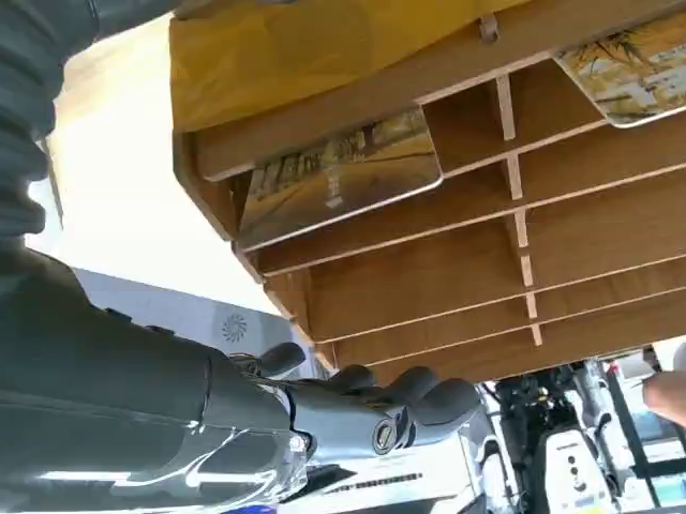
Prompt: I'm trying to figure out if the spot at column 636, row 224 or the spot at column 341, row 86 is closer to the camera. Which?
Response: spot at column 341, row 86

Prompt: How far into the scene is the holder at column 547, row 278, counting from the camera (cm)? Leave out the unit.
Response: 19.9

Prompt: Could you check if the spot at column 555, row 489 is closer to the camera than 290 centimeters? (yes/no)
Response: yes

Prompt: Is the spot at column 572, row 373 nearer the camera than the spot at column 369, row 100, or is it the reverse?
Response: spot at column 369, row 100

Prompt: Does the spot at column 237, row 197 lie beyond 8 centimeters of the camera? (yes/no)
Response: yes

